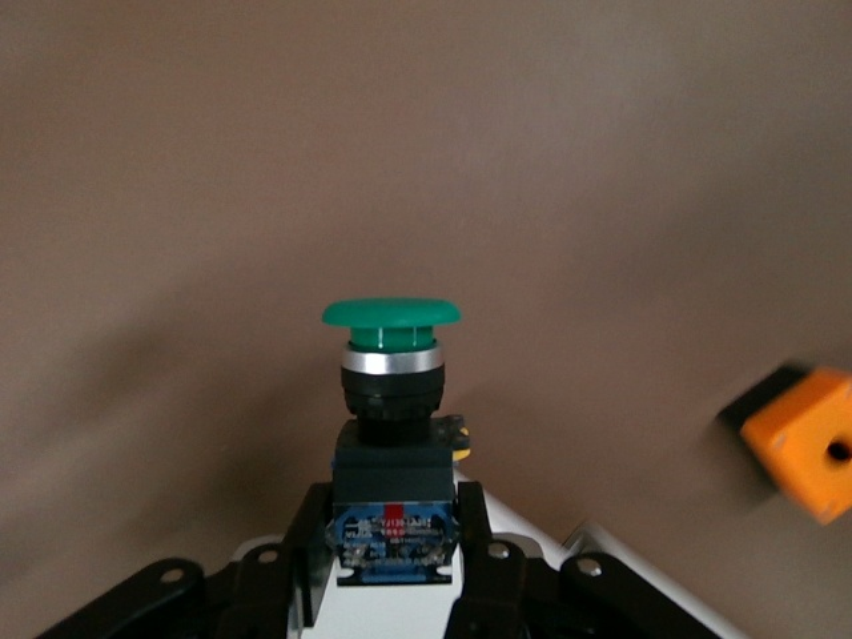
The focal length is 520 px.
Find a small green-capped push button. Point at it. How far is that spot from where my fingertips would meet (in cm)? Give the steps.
Where the fingertips would meet: pixel (394, 509), depth ≈ 16.4 cm
Small green-capped push button: pixel (386, 325), depth ≈ 13.3 cm
Forward = object depth − fingertip depth = 13.3 − 16.4 = -3.1 cm
Right of the fingertips ≈ 0.0 cm
Down from the fingertips ≈ -5.9 cm
Distance = √(forward² + right² + down²) = √((-3.1)² + 0.0² + (-5.9)²) = 6.7 cm
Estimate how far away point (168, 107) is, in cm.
37.2
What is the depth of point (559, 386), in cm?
40.9
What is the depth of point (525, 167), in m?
0.387
